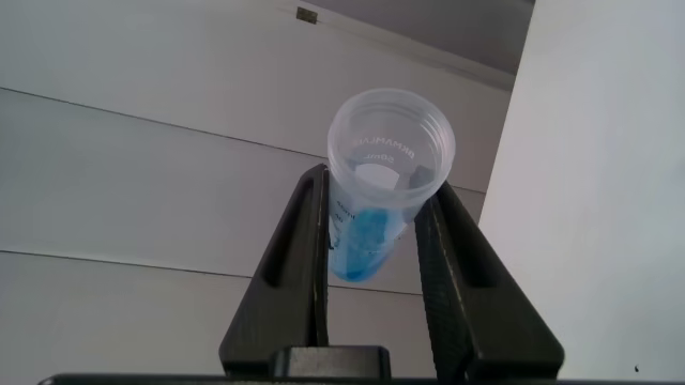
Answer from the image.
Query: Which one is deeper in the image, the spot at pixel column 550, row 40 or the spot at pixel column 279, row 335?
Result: The spot at pixel column 550, row 40.
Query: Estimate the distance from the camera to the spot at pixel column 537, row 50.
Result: Roughly 13.3 inches.
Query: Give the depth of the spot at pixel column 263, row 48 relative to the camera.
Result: Roughly 30.1 inches.
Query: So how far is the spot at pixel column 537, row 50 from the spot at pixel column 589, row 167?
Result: Roughly 5.4 inches.
